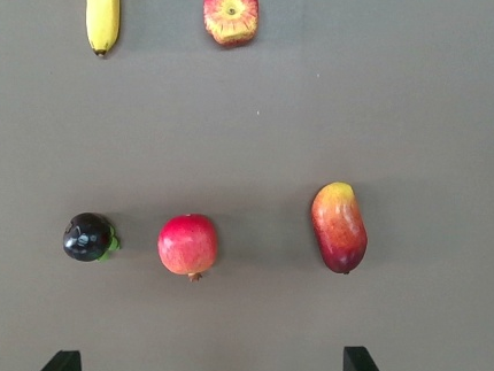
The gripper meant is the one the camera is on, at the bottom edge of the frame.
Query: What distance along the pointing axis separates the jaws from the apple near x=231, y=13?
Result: 34.5 cm.
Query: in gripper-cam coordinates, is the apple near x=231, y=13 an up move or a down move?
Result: Up.
